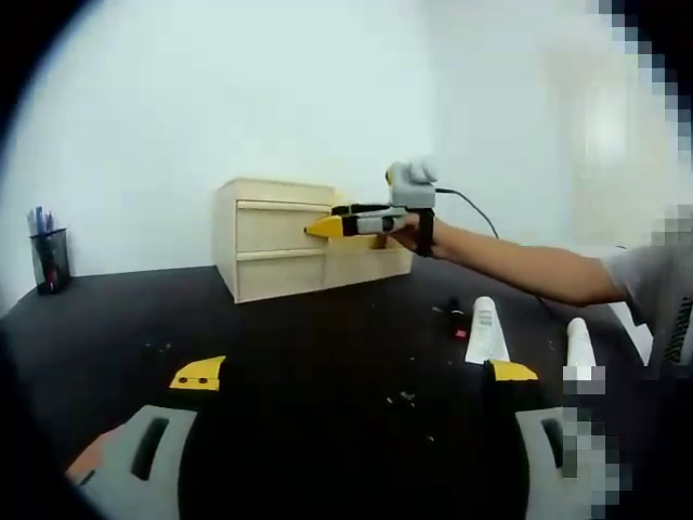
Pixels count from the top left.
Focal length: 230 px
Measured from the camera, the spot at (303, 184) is 0.274 m away.
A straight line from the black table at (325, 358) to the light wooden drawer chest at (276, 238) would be 0.161 m long.
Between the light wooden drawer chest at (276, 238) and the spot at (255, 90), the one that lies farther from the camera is the spot at (255, 90).
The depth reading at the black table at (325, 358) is 0.169 m.
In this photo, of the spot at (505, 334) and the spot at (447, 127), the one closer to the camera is the spot at (505, 334).
